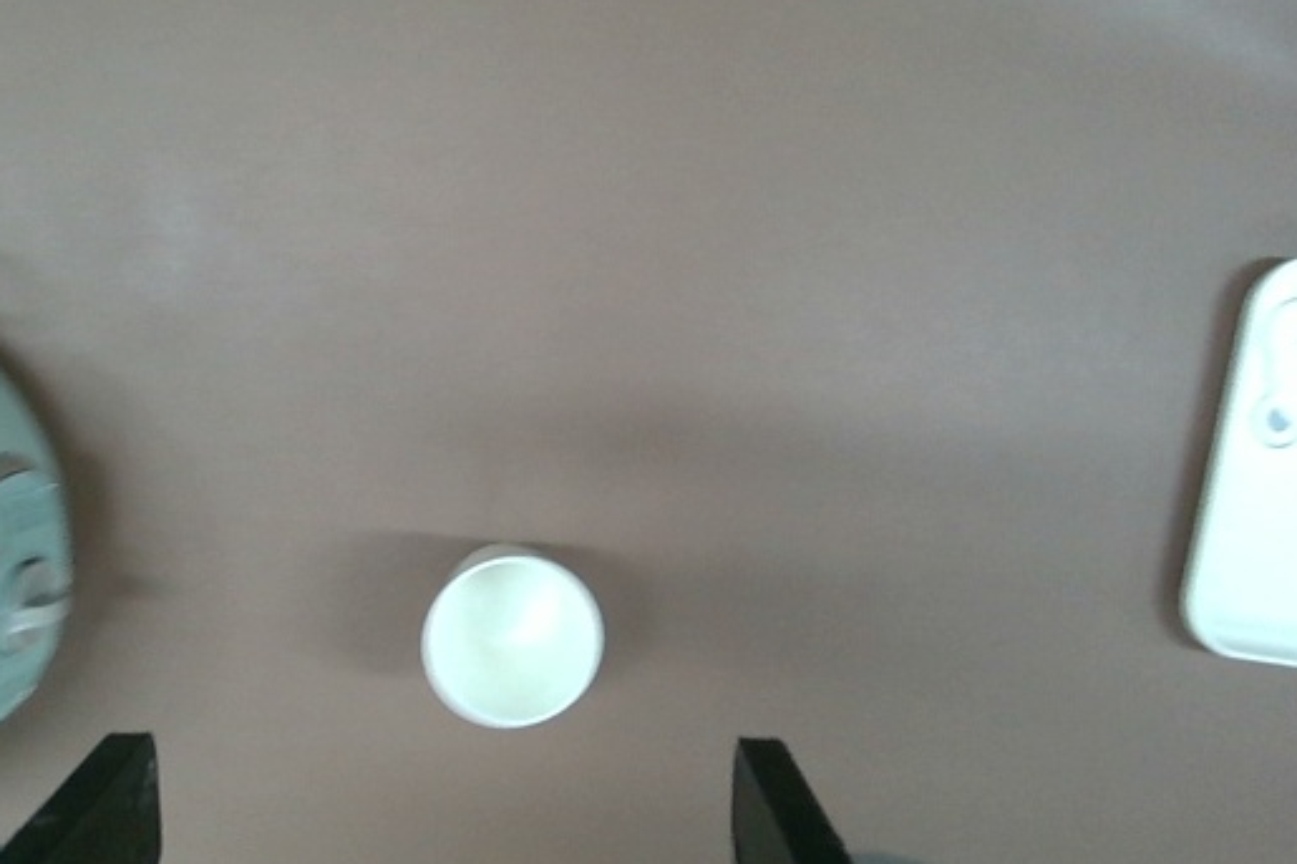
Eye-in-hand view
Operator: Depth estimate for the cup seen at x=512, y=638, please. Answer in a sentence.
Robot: The range from the camera to the cup seen at x=512, y=638 is 0.446 meters.
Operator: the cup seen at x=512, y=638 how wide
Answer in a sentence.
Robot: To grasp the cup seen at x=512, y=638, the gripper must open about 0.078 meters.
